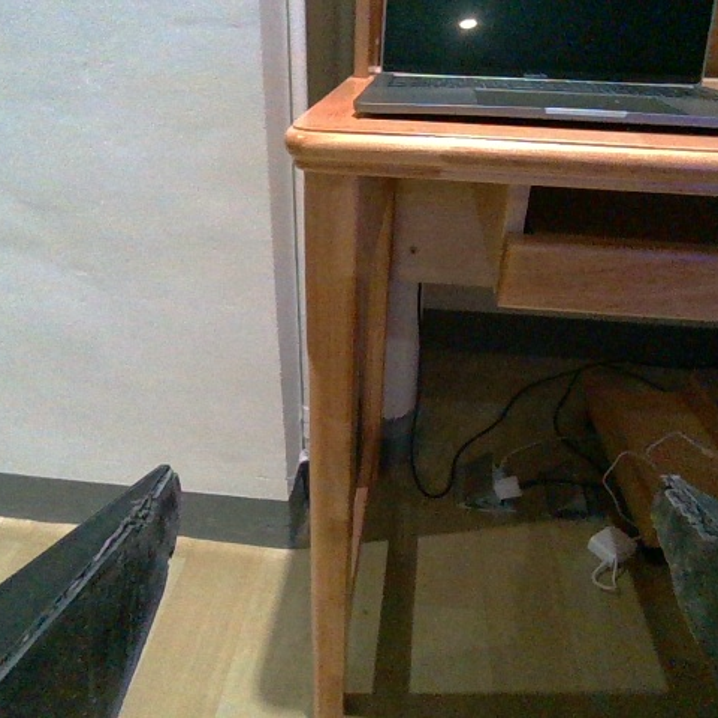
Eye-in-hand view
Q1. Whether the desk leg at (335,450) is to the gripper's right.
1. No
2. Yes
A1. 1.

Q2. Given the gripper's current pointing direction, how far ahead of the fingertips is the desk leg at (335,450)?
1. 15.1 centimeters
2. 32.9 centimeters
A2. 2.

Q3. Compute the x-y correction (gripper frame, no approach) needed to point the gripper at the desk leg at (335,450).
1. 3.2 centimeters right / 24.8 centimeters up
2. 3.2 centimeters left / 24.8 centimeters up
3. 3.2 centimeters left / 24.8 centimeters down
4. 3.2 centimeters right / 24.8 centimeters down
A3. 3.

